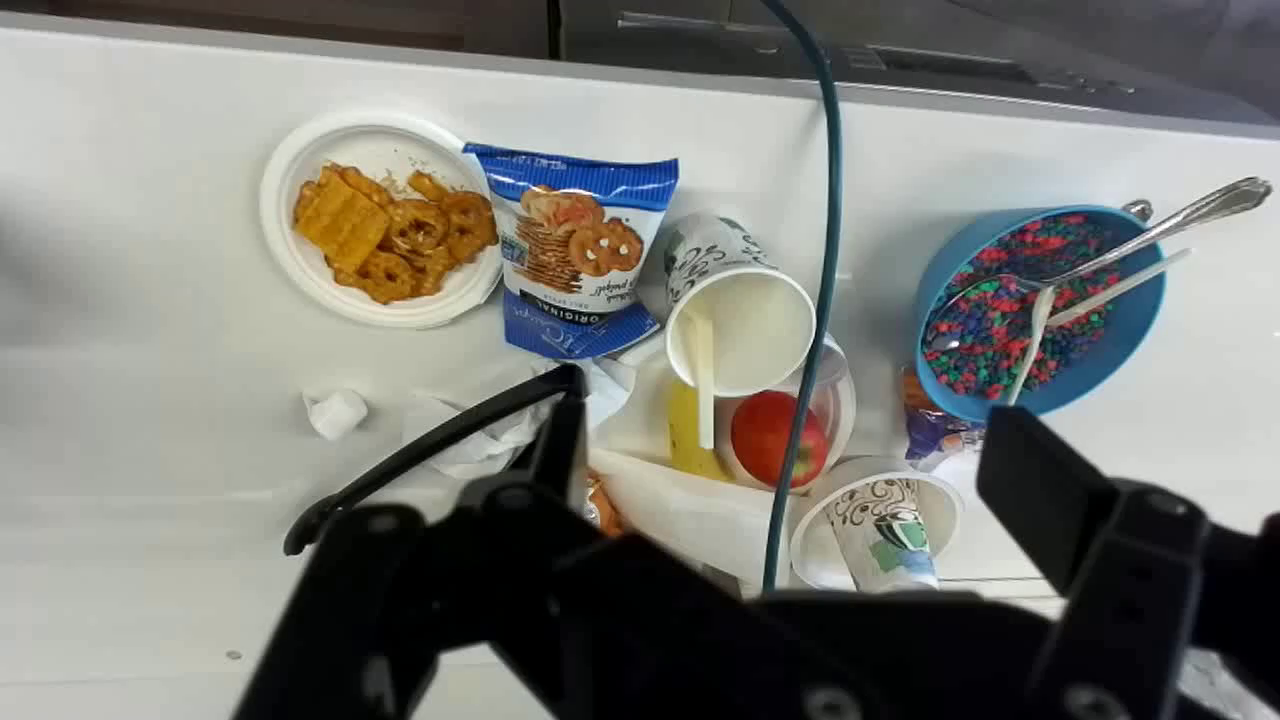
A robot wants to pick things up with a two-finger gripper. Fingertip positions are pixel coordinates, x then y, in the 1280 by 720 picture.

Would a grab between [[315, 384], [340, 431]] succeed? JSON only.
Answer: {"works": true}

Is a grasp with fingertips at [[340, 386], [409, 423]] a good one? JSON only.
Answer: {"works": false, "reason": "slips"}

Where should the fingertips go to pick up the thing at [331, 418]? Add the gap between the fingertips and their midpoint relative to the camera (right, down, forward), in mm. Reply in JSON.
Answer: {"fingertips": [[310, 374], [368, 435]], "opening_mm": 67, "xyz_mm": [-228, 32, 548]}

